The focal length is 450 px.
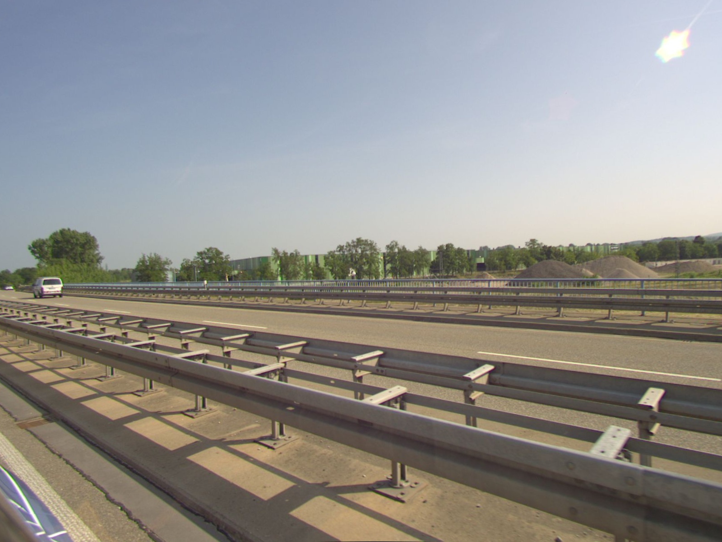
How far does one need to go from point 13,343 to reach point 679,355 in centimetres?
1419

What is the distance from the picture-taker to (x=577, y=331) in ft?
38.2

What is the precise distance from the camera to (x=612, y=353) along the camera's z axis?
858 cm

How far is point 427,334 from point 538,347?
10.8 ft

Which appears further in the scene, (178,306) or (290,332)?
(178,306)

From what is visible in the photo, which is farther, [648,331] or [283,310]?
[283,310]

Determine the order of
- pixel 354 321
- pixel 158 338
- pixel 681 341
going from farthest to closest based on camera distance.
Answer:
pixel 354 321 > pixel 158 338 > pixel 681 341

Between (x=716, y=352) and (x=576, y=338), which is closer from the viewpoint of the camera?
(x=716, y=352)

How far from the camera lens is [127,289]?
122ft

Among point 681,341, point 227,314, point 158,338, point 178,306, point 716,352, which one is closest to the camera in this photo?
point 716,352

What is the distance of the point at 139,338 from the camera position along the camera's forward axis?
42.2 ft

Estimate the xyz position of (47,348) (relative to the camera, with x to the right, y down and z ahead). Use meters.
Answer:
(-6.45, 1.56, 9.54)

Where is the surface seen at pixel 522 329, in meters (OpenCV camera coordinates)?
(4.43, 1.58, 12.20)

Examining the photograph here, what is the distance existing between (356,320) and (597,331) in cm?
773

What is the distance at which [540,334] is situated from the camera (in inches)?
446

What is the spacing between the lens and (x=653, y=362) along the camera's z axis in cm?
771

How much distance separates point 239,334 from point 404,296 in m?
6.27

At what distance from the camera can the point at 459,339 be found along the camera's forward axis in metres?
10.9

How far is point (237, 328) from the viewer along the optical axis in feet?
47.6

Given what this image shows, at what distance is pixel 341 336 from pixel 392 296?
520cm

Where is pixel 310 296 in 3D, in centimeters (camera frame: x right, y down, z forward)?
(-228, 110, 2033)

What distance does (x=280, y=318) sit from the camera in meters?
17.4

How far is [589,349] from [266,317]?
12.1 metres
